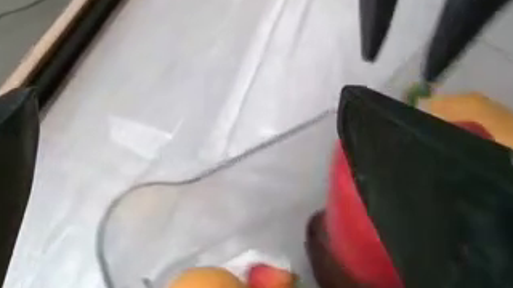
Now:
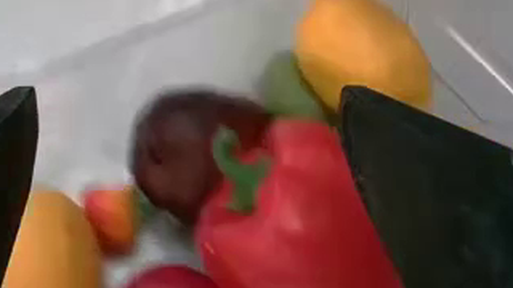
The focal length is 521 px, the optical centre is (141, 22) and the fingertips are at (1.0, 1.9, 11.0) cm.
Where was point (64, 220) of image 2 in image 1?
out of view
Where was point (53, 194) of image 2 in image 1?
[218, 270]
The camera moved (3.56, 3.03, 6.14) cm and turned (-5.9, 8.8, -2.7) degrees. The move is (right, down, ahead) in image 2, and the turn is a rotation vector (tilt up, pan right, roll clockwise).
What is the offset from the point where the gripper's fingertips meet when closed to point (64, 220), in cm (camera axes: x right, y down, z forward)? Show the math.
Match in image 1: out of view, so can't triangulate
Depth by eye ≈ 23.4 cm
Right of the camera = (x − centre x) × depth ÷ focal length = (64 − 141) × 23.4 ÷ 521 = -3.5 cm
Down from the camera = (y − centre y) × depth ÷ focal length = (220 − 22) × 23.4 ÷ 521 = 8.9 cm
From the fingertips = (right, down, depth) − fingertips = (-3.5, 8.9, 23.4) − (1.0, 1.9, 11.0) = (-4.5, 7.0, 12.4) cm
Between the fingers? no
